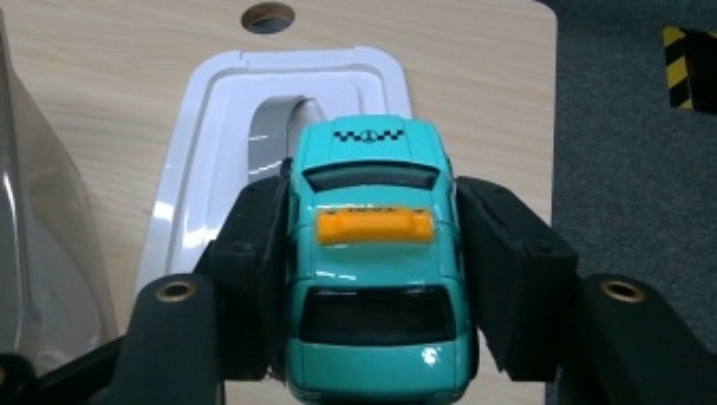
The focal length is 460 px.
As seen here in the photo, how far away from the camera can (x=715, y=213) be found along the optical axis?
3.382ft

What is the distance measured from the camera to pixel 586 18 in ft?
4.618

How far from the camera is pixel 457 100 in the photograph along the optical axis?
1.153 feet

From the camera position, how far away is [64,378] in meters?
0.061

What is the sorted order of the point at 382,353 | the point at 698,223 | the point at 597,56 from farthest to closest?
1. the point at 597,56
2. the point at 698,223
3. the point at 382,353

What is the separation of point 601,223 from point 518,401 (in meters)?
0.896

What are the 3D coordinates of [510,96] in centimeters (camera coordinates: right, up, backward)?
(11.5, 8.1, -35.5)

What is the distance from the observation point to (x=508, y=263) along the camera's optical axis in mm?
74

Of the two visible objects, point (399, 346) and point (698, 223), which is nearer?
point (399, 346)

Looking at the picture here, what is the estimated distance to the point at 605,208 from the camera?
3.404 feet

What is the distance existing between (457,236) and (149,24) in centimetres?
41.6

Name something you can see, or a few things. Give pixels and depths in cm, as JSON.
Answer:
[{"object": "toy car", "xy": [372, 266], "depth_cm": 8.3}]

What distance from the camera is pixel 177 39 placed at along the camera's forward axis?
0.393 m

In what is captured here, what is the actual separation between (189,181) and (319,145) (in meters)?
0.225

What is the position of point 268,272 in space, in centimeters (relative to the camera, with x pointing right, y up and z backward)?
(-1.4, -1.1, -7.4)

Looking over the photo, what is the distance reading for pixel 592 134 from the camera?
3.780ft

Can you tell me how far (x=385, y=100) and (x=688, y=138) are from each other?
1116 mm

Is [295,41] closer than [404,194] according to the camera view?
No
